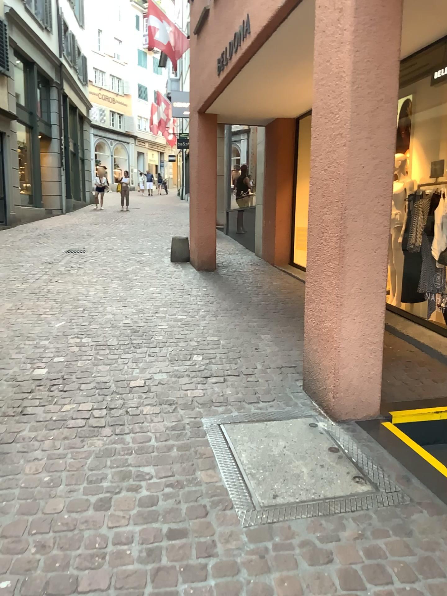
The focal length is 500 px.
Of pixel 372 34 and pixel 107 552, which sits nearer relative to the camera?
pixel 107 552

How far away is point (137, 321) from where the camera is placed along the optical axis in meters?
4.69

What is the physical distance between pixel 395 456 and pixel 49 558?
1.65 metres

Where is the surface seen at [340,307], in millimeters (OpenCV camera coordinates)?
(665, 90, 2811)

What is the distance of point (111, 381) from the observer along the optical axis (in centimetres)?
335

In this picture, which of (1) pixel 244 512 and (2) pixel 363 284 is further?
(2) pixel 363 284

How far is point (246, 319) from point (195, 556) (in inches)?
121

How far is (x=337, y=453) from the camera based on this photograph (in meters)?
2.50

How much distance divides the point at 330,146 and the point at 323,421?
1547 millimetres

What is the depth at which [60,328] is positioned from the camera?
4.47 m

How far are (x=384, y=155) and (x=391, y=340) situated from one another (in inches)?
80.8

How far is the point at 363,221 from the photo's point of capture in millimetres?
2721

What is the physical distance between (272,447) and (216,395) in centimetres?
69

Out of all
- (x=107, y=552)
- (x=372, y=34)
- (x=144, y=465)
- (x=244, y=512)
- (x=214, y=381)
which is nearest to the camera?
(x=107, y=552)

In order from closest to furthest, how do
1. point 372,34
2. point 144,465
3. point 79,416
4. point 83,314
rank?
point 144,465 → point 372,34 → point 79,416 → point 83,314

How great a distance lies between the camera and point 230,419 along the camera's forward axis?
2.86m

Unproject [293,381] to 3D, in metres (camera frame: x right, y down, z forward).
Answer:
(0.48, 0.62, 3.39)

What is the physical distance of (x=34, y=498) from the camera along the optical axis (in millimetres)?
2107

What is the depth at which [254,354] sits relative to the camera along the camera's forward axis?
3.87 metres

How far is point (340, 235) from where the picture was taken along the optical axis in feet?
9.12

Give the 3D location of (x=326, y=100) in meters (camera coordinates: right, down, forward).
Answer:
(0.57, -1.05, 2.72)

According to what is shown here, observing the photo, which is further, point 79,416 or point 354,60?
point 79,416

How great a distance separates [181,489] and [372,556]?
32.7 inches
